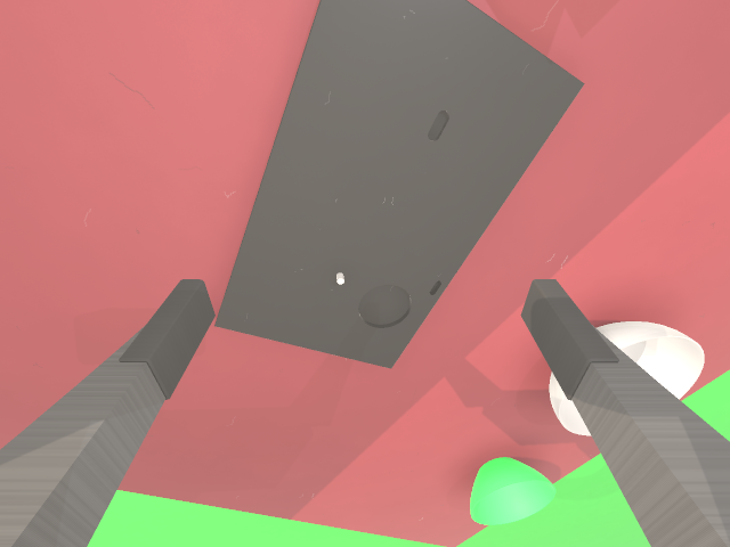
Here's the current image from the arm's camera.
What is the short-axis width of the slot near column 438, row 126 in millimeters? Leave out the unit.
7
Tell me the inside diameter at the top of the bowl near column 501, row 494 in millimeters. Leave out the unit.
90
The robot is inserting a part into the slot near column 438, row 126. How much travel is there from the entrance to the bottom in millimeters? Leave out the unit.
3
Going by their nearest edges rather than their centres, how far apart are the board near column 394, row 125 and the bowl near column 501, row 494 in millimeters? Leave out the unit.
190
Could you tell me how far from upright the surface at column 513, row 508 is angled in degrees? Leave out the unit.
27
